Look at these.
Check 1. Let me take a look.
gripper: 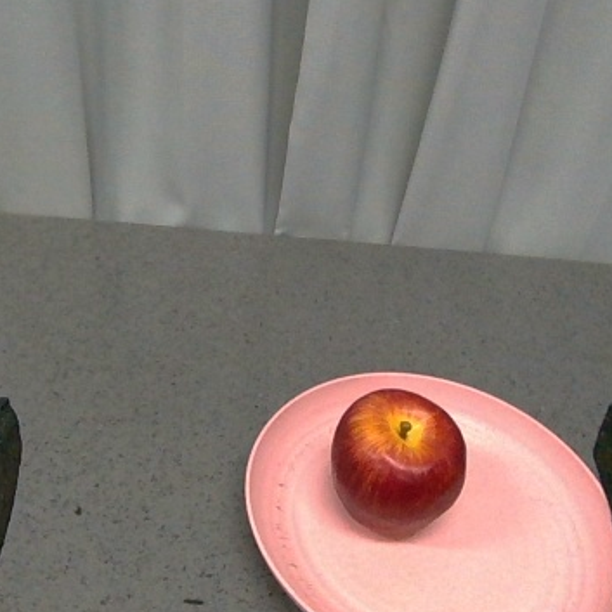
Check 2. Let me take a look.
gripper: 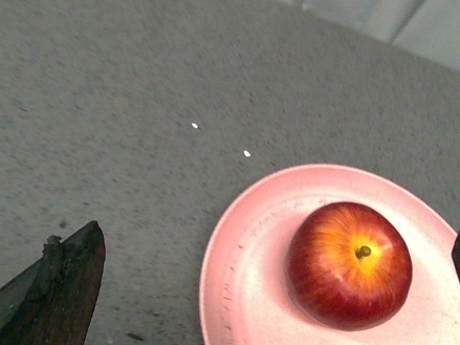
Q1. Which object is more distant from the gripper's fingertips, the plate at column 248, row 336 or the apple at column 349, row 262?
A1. the plate

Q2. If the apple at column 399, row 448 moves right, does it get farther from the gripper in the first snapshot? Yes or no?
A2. yes

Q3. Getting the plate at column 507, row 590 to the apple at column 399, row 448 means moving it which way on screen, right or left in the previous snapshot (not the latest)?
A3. left

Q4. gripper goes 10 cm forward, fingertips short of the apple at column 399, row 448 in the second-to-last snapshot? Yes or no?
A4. yes

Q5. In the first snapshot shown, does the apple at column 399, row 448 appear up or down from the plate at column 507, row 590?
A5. up

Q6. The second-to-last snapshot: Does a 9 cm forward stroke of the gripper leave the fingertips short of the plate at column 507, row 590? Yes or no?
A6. yes

